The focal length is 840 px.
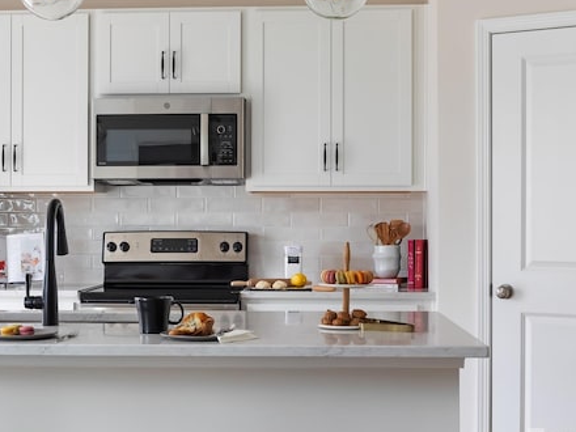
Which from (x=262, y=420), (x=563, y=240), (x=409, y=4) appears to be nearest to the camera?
(x=262, y=420)

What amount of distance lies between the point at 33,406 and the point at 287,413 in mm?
683

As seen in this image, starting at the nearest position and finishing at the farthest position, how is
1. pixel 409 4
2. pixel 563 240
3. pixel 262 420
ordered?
pixel 262 420, pixel 563 240, pixel 409 4

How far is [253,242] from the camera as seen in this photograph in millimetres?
4429

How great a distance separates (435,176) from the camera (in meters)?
3.90

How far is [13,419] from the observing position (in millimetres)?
2227

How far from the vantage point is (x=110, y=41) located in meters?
4.09

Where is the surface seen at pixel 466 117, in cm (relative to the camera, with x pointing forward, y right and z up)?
(374, 78, 43)

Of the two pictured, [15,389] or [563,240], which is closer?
[15,389]

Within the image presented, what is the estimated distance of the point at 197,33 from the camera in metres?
4.08

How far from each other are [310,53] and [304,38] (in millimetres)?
76

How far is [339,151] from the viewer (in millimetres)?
4042

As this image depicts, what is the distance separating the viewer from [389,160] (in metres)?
4.03

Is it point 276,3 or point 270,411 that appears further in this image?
point 276,3

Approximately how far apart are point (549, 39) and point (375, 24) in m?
0.84

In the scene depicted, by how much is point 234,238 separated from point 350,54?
109 cm

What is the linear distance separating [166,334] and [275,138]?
204cm

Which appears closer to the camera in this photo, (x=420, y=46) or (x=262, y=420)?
(x=262, y=420)

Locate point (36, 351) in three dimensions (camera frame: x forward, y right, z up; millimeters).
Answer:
(2006, -609, -328)

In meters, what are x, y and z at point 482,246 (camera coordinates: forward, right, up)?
(3.68, 0.84, -0.13)

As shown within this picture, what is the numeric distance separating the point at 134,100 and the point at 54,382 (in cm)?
207

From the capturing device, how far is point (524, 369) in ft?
11.8

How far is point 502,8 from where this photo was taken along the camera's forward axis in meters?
3.68
